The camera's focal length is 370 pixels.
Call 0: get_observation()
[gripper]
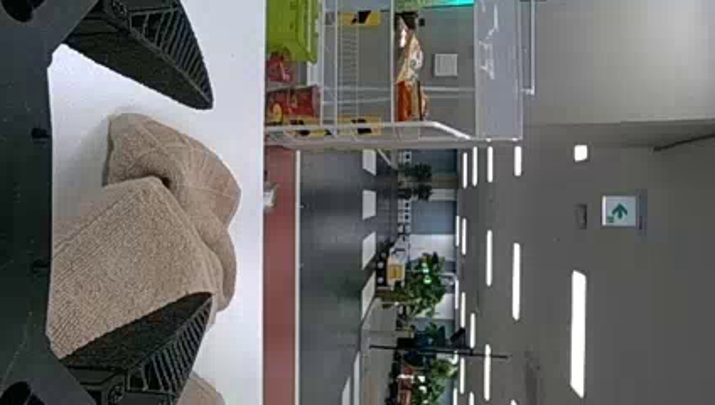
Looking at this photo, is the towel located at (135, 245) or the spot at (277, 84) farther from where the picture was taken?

spot at (277, 84)

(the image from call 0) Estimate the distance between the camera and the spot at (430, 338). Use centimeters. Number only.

872

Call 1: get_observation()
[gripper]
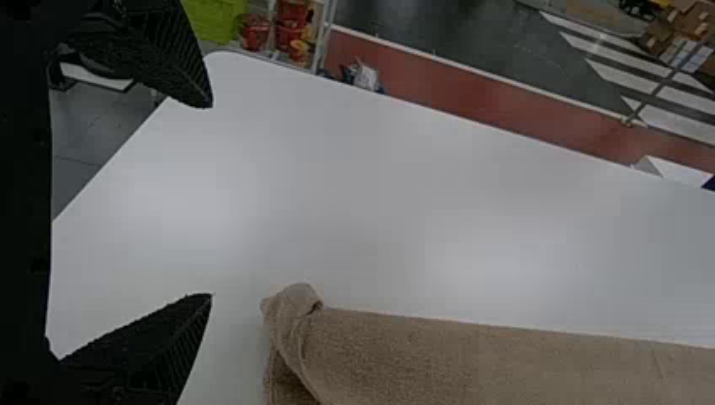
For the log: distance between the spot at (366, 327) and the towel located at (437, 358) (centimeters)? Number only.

6

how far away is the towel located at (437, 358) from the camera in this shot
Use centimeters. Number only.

27

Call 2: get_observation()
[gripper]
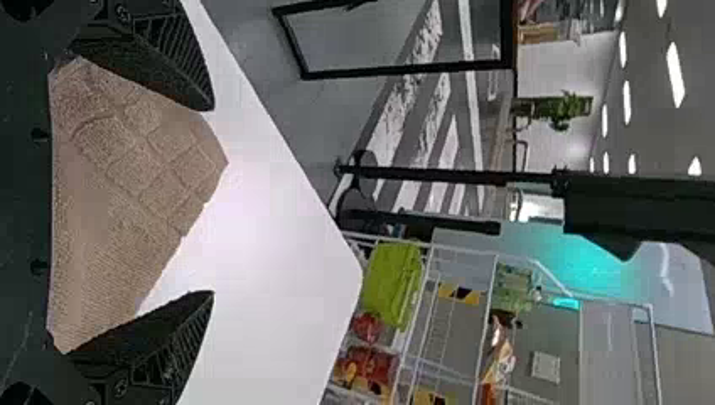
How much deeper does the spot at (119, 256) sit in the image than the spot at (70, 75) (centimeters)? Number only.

5

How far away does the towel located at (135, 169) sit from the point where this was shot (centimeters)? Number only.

24

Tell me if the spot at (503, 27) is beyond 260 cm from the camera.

Nope

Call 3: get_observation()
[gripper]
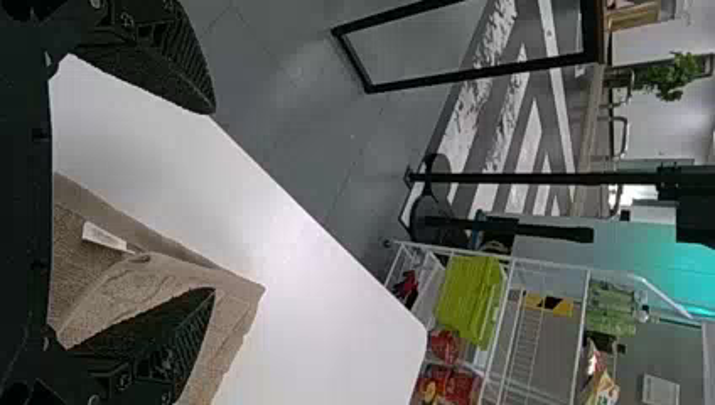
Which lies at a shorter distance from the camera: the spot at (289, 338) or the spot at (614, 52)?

spot at (289, 338)

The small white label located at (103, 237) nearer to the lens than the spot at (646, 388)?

Yep

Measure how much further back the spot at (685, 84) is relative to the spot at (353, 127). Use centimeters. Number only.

599

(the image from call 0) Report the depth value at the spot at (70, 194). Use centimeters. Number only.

23

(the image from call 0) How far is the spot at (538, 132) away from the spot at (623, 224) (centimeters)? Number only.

123

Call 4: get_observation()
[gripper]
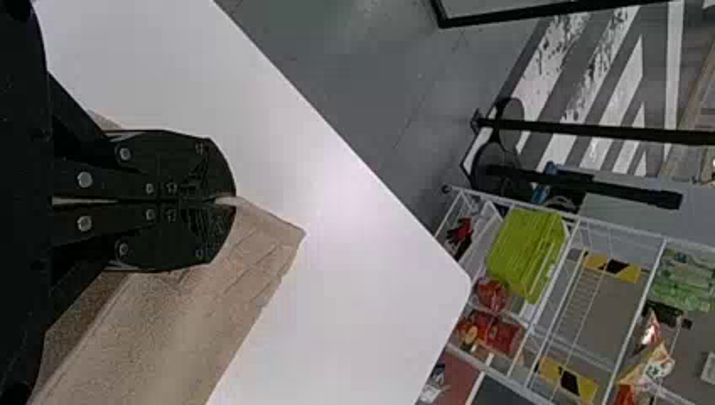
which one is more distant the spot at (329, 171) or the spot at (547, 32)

spot at (547, 32)

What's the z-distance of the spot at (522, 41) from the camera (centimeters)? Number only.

209

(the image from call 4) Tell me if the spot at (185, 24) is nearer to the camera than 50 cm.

Yep

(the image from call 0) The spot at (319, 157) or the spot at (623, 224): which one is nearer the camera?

spot at (623, 224)

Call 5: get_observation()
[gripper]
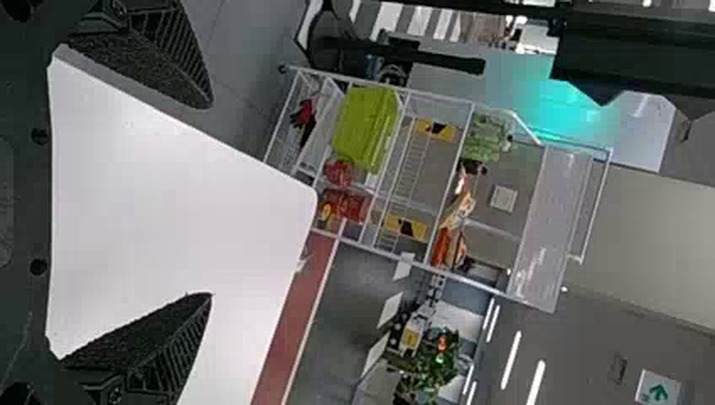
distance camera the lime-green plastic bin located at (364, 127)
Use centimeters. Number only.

158

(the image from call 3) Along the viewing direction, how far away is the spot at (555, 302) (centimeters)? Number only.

203

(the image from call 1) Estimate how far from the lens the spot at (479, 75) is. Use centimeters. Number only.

312

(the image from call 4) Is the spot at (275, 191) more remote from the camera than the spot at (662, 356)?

Nope

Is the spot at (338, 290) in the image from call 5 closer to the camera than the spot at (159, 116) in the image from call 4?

Nope

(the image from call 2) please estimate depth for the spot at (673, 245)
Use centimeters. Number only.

201

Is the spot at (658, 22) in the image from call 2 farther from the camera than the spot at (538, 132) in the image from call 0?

Yep

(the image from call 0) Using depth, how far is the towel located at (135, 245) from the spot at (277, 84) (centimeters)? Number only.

144

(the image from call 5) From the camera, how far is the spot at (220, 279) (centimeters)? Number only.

42

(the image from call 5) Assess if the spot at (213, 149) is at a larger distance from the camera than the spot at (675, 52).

Nope

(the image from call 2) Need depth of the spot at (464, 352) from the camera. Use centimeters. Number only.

204

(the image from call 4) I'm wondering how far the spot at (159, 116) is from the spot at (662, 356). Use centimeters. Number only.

147

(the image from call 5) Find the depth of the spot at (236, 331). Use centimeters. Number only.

49

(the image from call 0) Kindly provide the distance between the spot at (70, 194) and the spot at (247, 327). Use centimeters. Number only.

30

